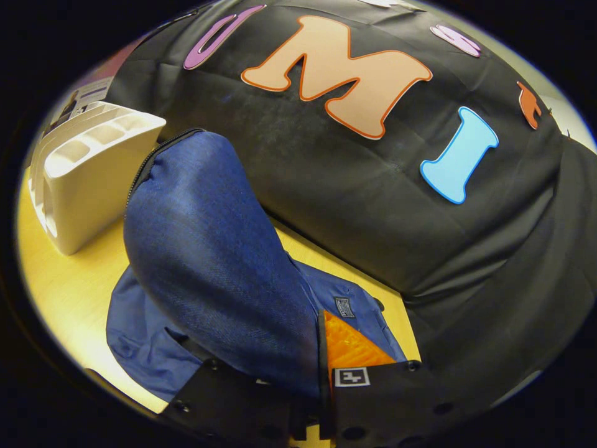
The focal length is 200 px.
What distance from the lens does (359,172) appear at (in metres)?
0.433

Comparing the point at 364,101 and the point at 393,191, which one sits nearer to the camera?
the point at 364,101

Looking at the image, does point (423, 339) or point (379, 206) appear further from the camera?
point (423, 339)

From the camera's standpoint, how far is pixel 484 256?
0.435 m

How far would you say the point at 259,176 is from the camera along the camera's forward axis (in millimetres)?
476

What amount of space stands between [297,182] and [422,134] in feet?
1.102

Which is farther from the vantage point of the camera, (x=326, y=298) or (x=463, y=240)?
(x=463, y=240)

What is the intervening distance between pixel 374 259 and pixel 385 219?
14.5 centimetres

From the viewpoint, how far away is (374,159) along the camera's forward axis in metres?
0.412

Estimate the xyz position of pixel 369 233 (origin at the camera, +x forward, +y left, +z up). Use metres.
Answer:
(0.500, -0.185, -0.028)

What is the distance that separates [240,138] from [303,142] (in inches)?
6.18

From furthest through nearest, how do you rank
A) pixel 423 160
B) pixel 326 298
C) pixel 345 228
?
pixel 345 228
pixel 423 160
pixel 326 298

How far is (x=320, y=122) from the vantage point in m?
0.390

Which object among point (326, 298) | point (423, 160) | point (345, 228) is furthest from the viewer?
point (345, 228)

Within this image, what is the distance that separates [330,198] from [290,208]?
0.347ft

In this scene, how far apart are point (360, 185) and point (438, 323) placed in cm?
68.5

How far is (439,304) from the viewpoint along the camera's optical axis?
1.775 feet

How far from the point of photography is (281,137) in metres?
0.420

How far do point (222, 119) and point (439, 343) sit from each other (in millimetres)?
1117

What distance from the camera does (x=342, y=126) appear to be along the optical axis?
15.22 inches

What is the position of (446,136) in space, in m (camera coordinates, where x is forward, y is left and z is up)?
(0.343, -0.356, 0.251)

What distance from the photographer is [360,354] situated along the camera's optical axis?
0.084 metres

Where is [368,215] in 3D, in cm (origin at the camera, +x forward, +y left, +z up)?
(47.7, -17.5, 2.5)
